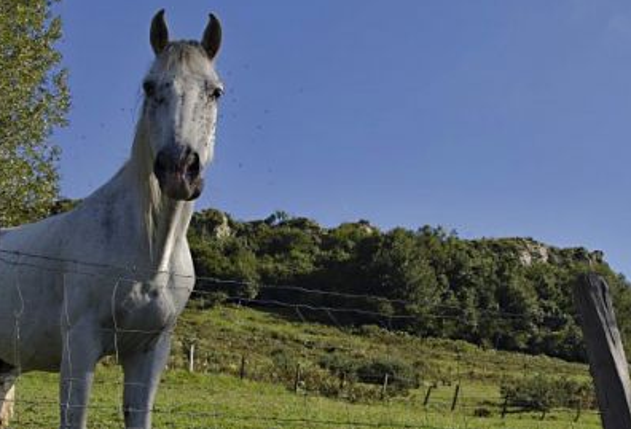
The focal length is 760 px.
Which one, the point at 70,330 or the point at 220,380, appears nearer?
the point at 70,330

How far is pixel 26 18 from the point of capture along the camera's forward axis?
22213mm

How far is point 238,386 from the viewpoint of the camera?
22760 mm

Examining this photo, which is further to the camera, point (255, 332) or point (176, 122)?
point (255, 332)

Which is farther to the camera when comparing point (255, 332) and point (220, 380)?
point (255, 332)

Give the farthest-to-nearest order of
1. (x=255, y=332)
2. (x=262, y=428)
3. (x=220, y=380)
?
1. (x=255, y=332)
2. (x=220, y=380)
3. (x=262, y=428)

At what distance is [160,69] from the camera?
4.64 meters

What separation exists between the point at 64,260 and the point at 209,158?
47.2 inches

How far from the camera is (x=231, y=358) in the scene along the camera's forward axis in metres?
32.7

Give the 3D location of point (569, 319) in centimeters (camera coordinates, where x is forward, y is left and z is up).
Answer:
(601, -201, -84)

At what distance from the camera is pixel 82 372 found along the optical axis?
454 centimetres

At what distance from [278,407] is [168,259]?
13.8 meters

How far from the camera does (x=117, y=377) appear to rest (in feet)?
66.9

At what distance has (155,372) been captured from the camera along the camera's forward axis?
4893 millimetres

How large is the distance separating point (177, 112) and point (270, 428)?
36.2 feet

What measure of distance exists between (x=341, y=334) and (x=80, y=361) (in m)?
45.9

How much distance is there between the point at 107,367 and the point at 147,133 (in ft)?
59.9

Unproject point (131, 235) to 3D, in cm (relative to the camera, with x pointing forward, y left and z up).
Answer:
(481, 117, -13)

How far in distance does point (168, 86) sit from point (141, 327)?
150 cm

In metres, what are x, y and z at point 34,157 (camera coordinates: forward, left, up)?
(22.30, 8.28, 1.68)

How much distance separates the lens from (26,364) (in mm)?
5382

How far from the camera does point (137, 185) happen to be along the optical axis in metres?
4.90

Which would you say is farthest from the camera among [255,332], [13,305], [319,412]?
[255,332]
